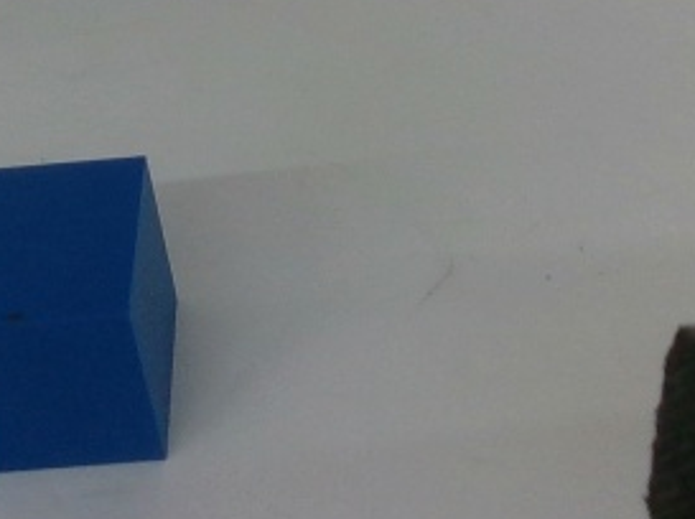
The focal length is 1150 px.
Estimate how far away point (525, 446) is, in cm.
26.4
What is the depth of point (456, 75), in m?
0.375
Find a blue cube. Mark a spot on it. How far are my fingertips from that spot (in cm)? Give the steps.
Where the fingertips would meet: pixel (315, 398), depth ≈ 11.9 cm
Blue cube: pixel (39, 273), depth ≈ 25.1 cm
Forward = object depth - fingertip depth = 25.1 - 11.9 = 13.2 cm
Right of the fingertips ≈ -5.3 cm
Down from the fingertips ≈ 0.8 cm
Straight-line distance = sqrt(forward^2 + right^2 + down^2) = sqrt(13.2^2 + (-5.3)^2 + 0.8^2) = 14.2 cm
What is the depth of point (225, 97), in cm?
37.8
